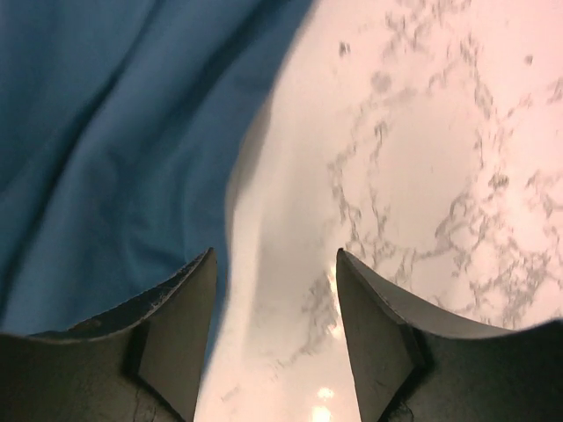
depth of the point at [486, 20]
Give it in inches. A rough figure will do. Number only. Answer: 9
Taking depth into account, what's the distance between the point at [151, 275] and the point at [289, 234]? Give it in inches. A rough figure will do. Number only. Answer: 3
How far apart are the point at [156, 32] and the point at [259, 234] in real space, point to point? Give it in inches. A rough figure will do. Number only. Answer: 5
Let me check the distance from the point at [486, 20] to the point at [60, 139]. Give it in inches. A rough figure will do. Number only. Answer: 11
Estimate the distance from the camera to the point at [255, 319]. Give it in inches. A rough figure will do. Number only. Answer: 8
